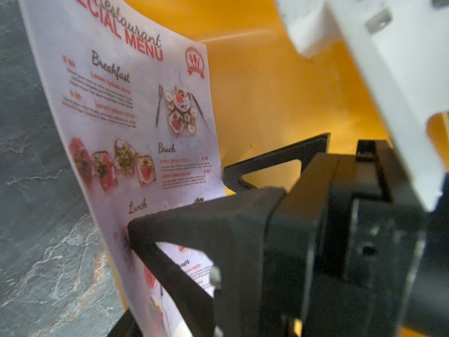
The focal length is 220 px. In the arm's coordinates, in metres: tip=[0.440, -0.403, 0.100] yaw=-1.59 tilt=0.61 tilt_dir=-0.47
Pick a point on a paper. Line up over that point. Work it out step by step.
Paper: at (125, 75)
Going straight down, the gripper lands at: (199, 313)
Gap right in the image ≈ -0.033 m
Gap up in the image ≈ 0.111 m
Image right, in the arm's axes = (cos(yaw), sin(yaw)) = (cos(-1.59), sin(-1.59)) = (-0.019, -1.000)
Image up, in the arm's axes = (-sin(yaw), cos(yaw)) = (1.000, -0.019)
Move = gap right × image right + gap up × image up = -0.033 × (-0.019, -1.000) + 0.111 × (1.000, -0.019) = (0.112, 0.031) m
Goal = tip + move = (0.440, -0.403) + (0.112, 0.031) = (0.552, -0.372) m
Length of the move = √(0.112² + 0.031²) = 0.116 m
Lined up already (within 0.02 m)? 0.116 ≥ 0.02, so no
